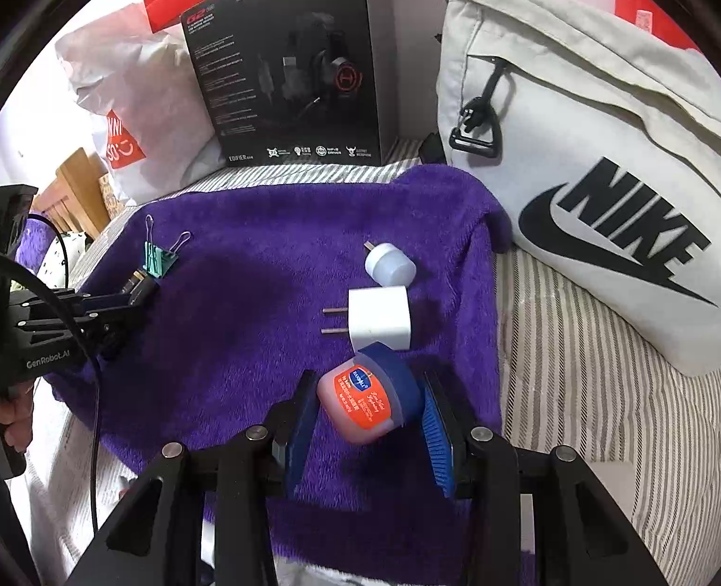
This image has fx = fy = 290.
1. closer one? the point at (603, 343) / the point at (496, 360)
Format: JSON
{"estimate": "point at (496, 360)"}
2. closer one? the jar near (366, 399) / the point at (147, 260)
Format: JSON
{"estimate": "jar near (366, 399)"}
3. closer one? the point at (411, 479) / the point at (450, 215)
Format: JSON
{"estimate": "point at (411, 479)"}
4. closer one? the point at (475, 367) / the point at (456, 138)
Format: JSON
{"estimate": "point at (475, 367)"}
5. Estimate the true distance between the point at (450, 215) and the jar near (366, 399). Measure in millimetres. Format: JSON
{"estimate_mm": 122}
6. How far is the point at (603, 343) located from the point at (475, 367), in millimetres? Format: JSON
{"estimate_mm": 110}
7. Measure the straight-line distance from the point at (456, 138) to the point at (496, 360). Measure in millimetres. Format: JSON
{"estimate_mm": 132}
